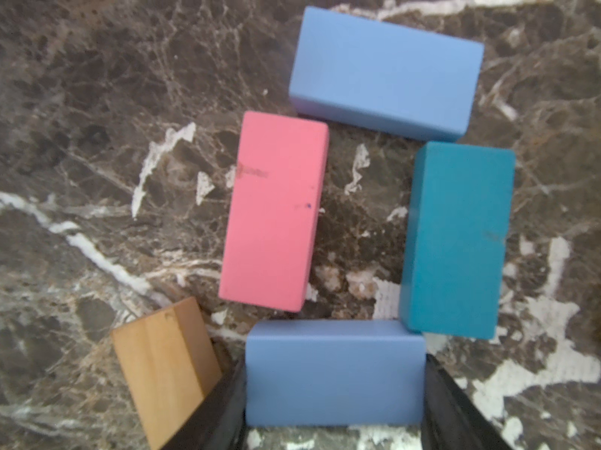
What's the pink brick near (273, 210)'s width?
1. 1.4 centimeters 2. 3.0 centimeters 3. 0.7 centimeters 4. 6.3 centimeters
2. 3.0 centimeters

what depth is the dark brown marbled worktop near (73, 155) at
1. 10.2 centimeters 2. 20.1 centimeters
1. 10.2 centimeters

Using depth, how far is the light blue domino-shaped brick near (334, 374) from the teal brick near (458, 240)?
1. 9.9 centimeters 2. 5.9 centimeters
2. 5.9 centimeters

